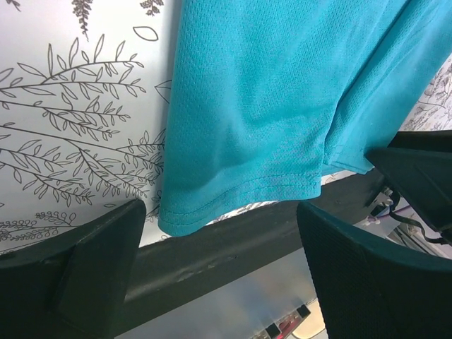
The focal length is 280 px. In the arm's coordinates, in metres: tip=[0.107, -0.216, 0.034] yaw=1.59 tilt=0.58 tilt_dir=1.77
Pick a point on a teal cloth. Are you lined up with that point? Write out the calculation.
Teal cloth: pixel (280, 80)
Spot straight below the gripper: (209, 194)
Error right in the image ≈ 0.047 m
Error up in the image ≈ 0.052 m
Image right, in the arm's axes = (cos(yaw), sin(yaw)) = (cos(1.59), sin(1.59)) = (-0.019, 1.000)
Image up, in the arm's axes = (-sin(yaw), cos(yaw)) = (-1.000, -0.019)
Move = error right × image right + error up × image up = 0.047 × (-0.019, 1.000) + 0.052 × (-1.000, -0.019) = (-0.053, 0.046) m
New position = tip + move = (0.107, -0.216) + (-0.053, 0.046) = (0.054, -0.170) m
Length of the move = √((-0.053)² + 0.046²) = 0.070 m
Lined up (within 0.02 m)? 0.070 ≥ 0.02, so no
